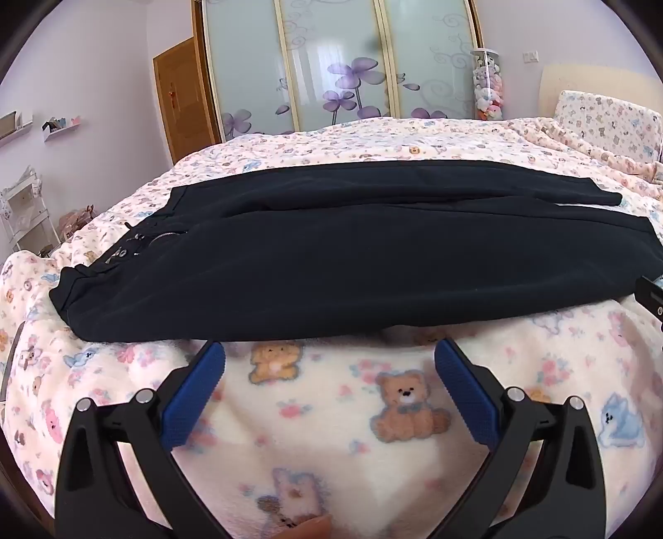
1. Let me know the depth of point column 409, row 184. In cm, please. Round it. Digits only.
28
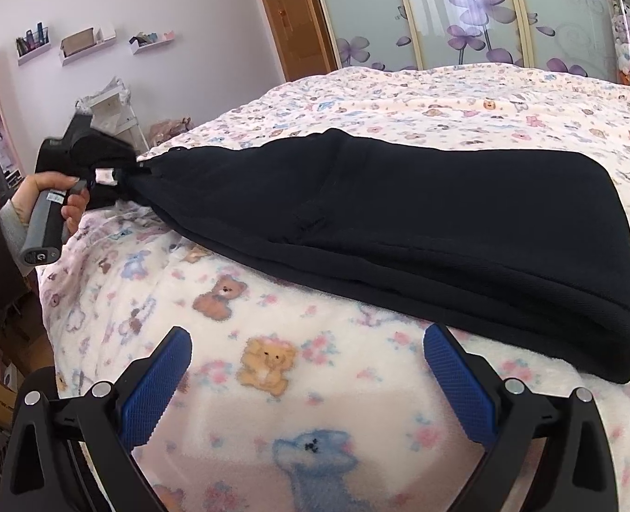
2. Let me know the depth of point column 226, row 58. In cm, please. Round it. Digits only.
236
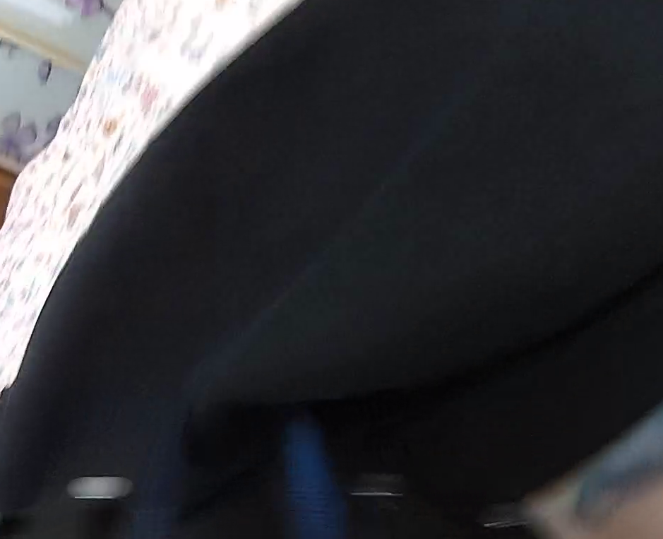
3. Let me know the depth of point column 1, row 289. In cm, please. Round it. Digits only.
73
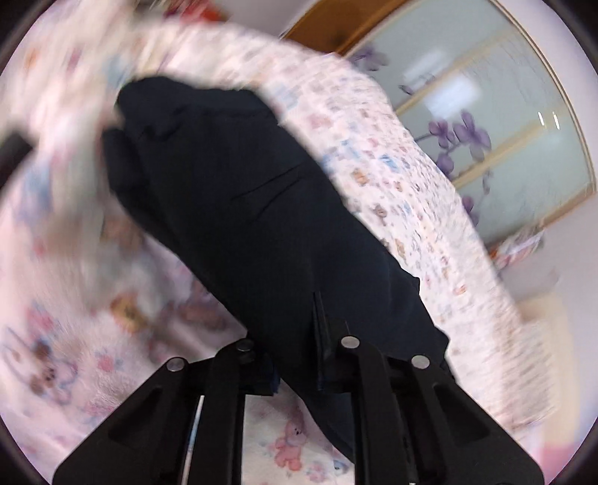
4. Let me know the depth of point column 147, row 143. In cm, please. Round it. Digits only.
12
